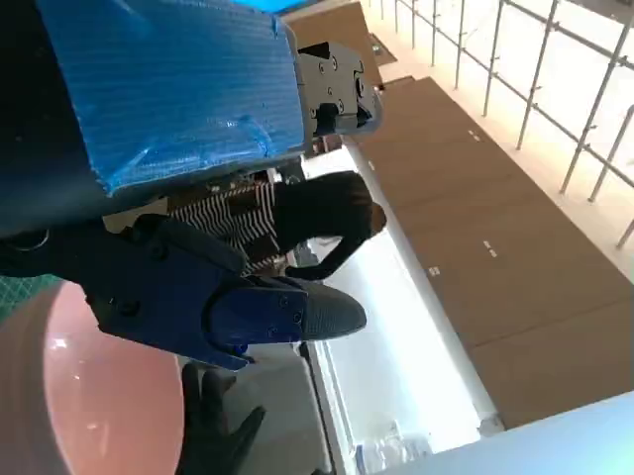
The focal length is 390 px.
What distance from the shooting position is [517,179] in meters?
2.547

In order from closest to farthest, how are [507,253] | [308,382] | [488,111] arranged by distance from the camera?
[308,382] < [507,253] < [488,111]

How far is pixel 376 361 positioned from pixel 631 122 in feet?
7.011

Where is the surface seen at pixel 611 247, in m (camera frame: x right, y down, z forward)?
(1.825, 0.048, 2.371)

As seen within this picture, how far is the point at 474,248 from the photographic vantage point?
230.1cm

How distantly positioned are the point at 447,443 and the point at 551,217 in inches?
56.93

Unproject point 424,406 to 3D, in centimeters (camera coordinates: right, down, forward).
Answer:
(57.6, 88.1, 204.6)

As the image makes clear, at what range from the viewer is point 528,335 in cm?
194.2

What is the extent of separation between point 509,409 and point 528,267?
79.3 cm

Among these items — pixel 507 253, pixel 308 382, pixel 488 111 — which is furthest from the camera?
pixel 488 111

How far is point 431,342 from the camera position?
2.230 m

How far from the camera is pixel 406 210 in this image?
2.569 metres

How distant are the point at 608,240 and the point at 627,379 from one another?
3.224 ft

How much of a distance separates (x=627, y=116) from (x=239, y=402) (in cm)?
274.8

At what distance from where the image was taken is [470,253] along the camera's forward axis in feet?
7.497

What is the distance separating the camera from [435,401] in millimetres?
2046

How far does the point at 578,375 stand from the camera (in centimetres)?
179.3

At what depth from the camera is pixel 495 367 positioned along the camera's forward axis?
6.195ft

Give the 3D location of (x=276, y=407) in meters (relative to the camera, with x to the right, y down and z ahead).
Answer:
(-0.156, 0.671, 1.553)

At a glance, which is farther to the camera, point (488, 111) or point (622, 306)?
point (488, 111)

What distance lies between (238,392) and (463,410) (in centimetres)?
117.1
